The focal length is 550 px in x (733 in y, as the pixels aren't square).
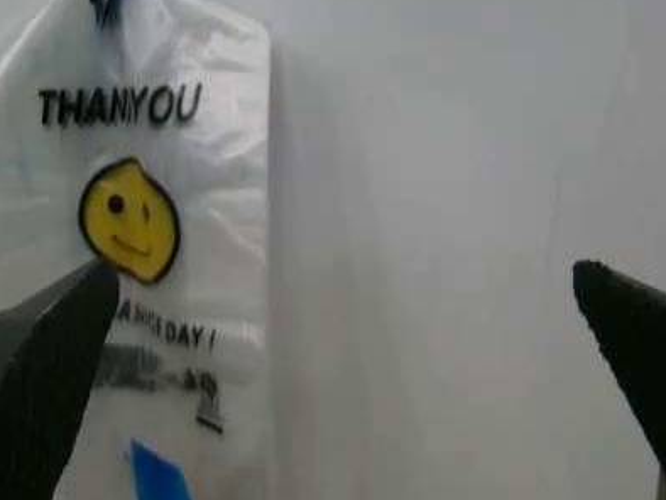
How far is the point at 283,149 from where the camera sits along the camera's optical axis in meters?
0.505

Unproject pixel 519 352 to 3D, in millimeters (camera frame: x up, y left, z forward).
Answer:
(-74, -178, 541)

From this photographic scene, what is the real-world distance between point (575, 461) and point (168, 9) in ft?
1.646

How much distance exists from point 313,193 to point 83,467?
12.73 inches

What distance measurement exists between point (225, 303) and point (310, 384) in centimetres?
13.3

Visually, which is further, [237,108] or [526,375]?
[526,375]

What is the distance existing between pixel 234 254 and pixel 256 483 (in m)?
0.152

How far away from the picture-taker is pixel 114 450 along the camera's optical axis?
0.549m

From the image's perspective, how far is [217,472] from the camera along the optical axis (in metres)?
0.487

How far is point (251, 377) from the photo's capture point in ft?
1.480

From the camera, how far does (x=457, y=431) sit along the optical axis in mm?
554

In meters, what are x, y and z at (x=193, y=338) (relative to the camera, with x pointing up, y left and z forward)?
(-0.058, 0.122, 0.468)

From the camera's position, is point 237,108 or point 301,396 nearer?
point 237,108

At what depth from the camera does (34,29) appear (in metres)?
0.469

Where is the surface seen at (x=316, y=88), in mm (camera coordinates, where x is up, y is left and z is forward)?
(109, 16, 497)

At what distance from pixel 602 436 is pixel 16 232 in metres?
0.588

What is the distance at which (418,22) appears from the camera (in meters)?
0.489

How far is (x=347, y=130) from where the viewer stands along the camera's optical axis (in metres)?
0.503

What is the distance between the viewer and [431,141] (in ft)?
1.661

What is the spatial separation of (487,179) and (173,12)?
0.978 feet
